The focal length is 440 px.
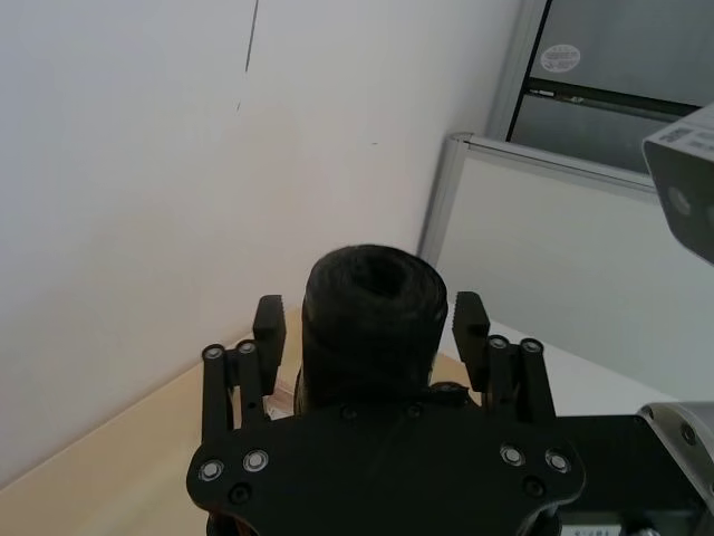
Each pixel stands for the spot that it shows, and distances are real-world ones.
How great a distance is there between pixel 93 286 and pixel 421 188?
1.685 ft

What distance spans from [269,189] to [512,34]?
618 mm

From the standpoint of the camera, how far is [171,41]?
0.781ft

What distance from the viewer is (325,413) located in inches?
5.09

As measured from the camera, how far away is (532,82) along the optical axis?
769 mm

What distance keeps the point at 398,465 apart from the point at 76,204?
21.6cm

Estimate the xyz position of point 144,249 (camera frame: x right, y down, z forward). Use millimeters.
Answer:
(-137, -13, 283)

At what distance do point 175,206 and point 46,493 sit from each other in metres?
0.19

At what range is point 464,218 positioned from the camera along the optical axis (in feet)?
2.41

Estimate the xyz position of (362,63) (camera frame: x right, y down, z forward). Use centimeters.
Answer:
(0.5, -19.0, 40.3)

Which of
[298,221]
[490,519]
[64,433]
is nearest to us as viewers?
[490,519]

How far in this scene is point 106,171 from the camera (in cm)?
23.9

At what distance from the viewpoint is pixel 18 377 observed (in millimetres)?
242

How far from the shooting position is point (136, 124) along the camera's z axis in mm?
241

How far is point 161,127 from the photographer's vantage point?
0.837 ft

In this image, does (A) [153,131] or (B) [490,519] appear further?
(A) [153,131]

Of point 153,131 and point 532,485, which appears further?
point 153,131

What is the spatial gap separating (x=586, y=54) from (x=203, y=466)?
833 millimetres

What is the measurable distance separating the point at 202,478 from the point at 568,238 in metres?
0.68

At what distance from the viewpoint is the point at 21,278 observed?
0.732 ft

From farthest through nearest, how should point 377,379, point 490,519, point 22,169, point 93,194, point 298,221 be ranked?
point 298,221 → point 93,194 → point 22,169 → point 377,379 → point 490,519

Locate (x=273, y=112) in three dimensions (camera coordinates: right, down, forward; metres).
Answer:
(-0.062, -0.119, 0.331)

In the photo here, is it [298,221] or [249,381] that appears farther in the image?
[298,221]
